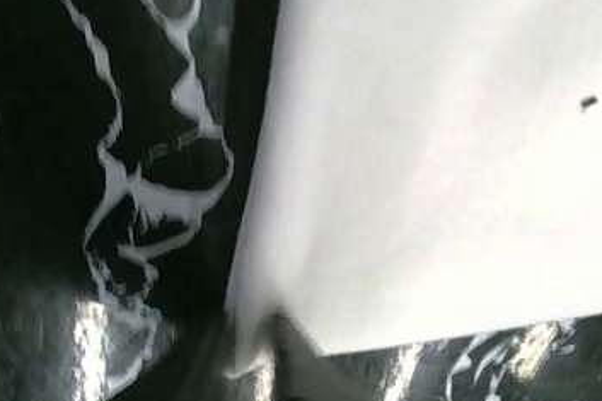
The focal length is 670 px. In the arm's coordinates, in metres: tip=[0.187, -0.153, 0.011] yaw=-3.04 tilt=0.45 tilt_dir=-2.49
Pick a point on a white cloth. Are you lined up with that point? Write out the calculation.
White cloth: at (522, 82)
Where the gripper would land: (238, 319)
Offset right in the picture ≈ 0.063 m
Offset up in the picture ≈ 0.049 m
Picture right, in the arm's axes = (cos(yaw), sin(yaw)) = (cos(-3.04), sin(-3.04)) = (-0.995, -0.101)
Picture up, in the arm's axes = (-sin(yaw), cos(yaw)) = (0.101, -0.995)
Move = offset right × picture right + offset up × picture up = 0.063 × (-0.995, -0.101) + 0.049 × (0.101, -0.995) = (-0.058, -0.055) m
Goal = tip + move = (0.187, -0.153) + (-0.058, -0.055) = (0.129, -0.208) m
Length of the move = √((-0.058)² + (-0.055)²) = 0.080 m
Lined up (within 0.02 m)? 0.080 ≥ 0.02, so no
